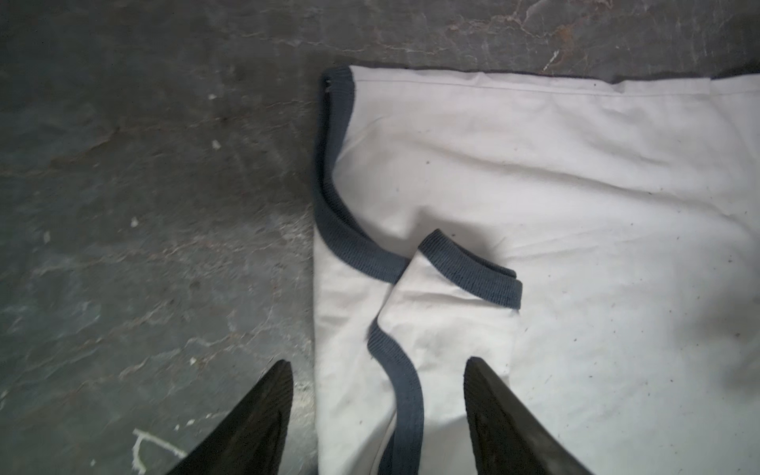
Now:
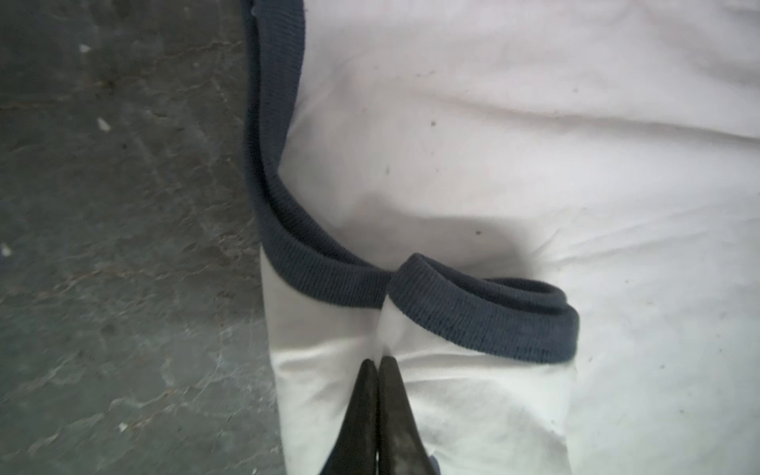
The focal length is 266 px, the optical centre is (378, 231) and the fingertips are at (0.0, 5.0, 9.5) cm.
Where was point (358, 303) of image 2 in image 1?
[378, 272]
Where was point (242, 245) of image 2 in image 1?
[296, 232]
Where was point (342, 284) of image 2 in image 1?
[371, 256]
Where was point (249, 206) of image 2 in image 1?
[306, 204]
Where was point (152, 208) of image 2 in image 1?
[239, 201]
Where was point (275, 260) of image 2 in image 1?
[327, 236]
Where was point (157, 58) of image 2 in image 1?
[257, 107]
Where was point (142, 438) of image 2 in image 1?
[205, 371]
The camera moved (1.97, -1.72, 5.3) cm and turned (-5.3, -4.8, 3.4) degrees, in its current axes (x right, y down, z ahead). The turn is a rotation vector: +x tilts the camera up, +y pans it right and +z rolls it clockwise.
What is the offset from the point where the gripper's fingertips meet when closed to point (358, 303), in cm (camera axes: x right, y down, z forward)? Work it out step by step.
Match in image 1: (378, 272)
Lens distortion: small
Corrected for the turn = (378, 272) rotated by (5.3, 4.8, -3.4) degrees = (402, 246)
Shift in y = 246 - 303 = -57 px
Pixels from centre = 246 - 231 = 15 px
Depth = (focal length * move down - pixels from centre * move ahead) / shift = (266 * (-1.72) - 15 * 5.3) / (-57) = (-457.52 - 79.5) / (-57) = -537.02 / (-57) = 9.4 cm
Right of the camera ≈ -0.7 cm
Down from the camera ≈ 2.4 cm
From the fingertips = (right, down, depth) - fingertips = (-0.7, 2.4, 9.4) - (0.0, 5.0, 9.5) = (-0.7, -2.6, -0.1) cm
If I closed now, would that point be between the fingertips? no
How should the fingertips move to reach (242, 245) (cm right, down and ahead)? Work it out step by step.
Match in image 1: (296, 232)
Lens distortion: small
Corrected for the turn = (296, 232) rotated by (5.3, 4.8, -3.4) degrees = (319, 212)
Shift in x = 319 - 242 = 77 px
Pixels from centre = 319 - 378 = -59 px
Depth = (focal length * move right - pixels from centre * move ahead) / shift = (266 * 1.97 - (-59) * 5.3) / 77 = (524.02 - (-312.7)) / 77 = 836.72 / 77 = 10.9 cm
Right of the camera = (x - centre x) * depth / focal length = (242 - 378) * 10.9 / 266 = -5.6 cm
Down from the camera = (y - centre y) * depth / focal length = (245 - 231) * 10.9 / 266 = 0.6 cm
From the fingertips = (right, down, depth) - fingertips = (-5.6, 0.6, 10.9) - (0.0, 5.0, 9.5) = (-5.6, -4.4, 1.4) cm
If I closed now, would that point be between the fingertips? no
